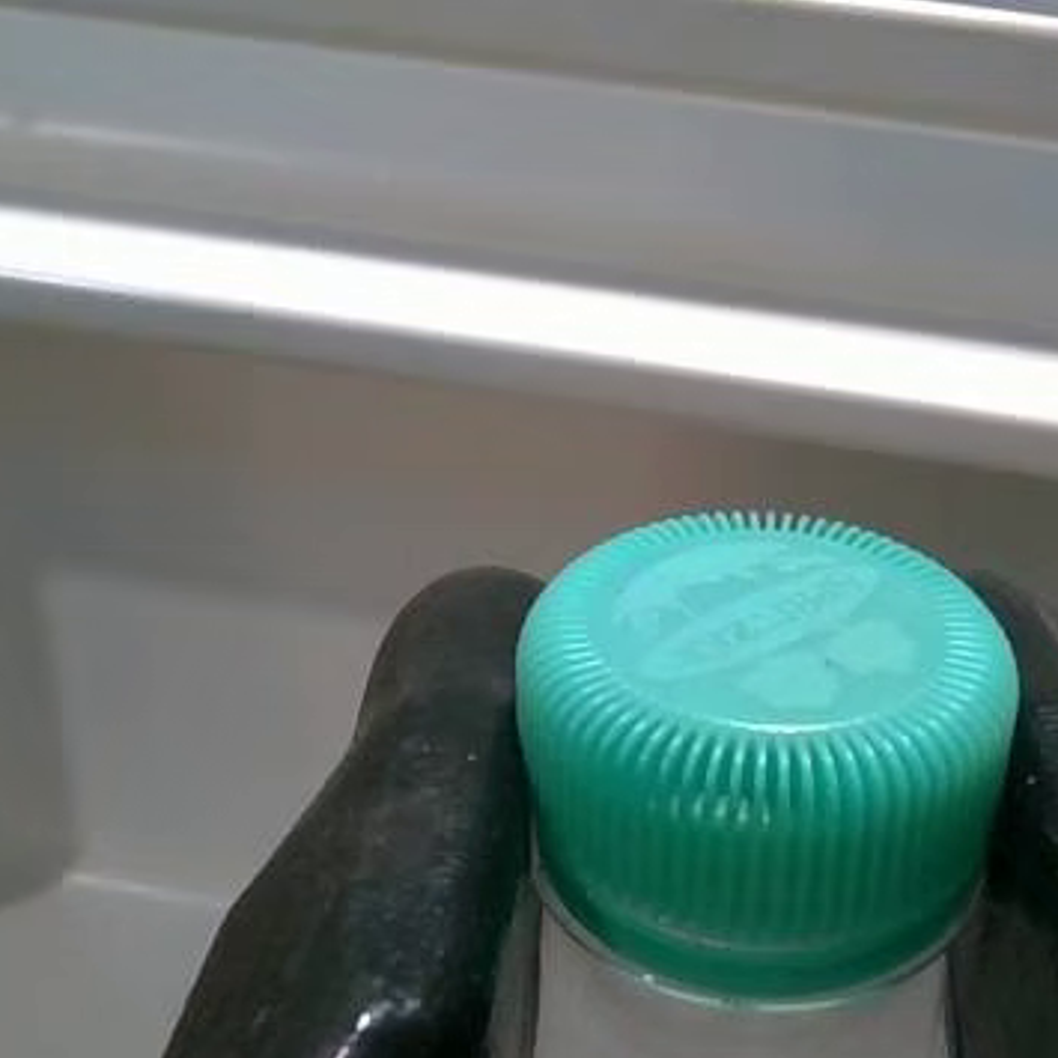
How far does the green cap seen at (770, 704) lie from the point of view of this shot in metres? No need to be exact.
0.07
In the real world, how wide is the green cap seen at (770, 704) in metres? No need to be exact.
0.03
